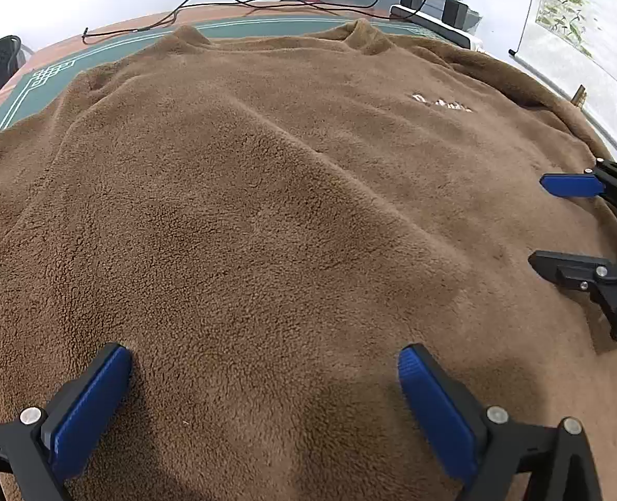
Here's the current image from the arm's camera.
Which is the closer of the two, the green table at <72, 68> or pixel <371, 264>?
pixel <371, 264>

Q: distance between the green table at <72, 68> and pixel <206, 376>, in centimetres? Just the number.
42.6

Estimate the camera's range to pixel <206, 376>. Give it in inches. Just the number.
3.7

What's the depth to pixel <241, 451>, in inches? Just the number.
3.2

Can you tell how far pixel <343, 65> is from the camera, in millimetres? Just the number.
261

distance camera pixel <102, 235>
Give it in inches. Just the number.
4.7

